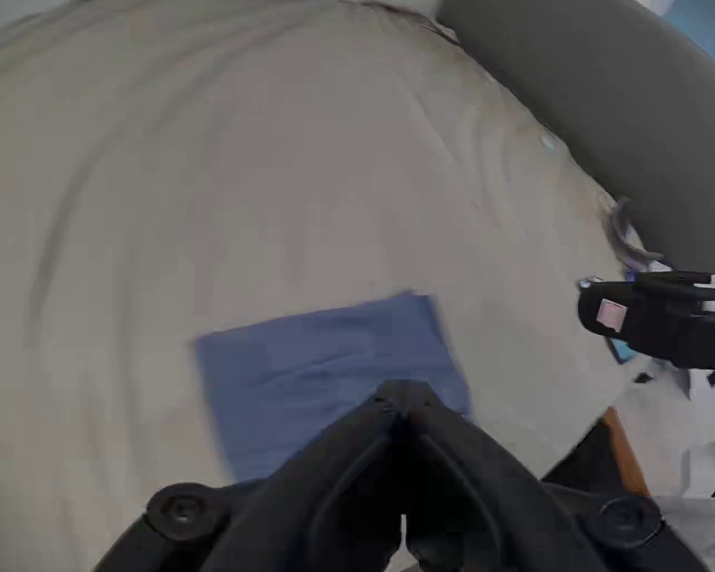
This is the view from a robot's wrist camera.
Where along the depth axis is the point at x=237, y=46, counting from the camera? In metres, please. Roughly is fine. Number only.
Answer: 0.54
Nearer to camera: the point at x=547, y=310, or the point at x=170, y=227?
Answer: point at x=170, y=227
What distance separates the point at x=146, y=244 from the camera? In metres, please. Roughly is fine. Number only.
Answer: 0.31
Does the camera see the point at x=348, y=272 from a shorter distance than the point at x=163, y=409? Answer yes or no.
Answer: No
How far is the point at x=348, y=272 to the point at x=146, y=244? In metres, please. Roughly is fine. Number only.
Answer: 0.23
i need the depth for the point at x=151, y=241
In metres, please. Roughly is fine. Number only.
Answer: 0.31
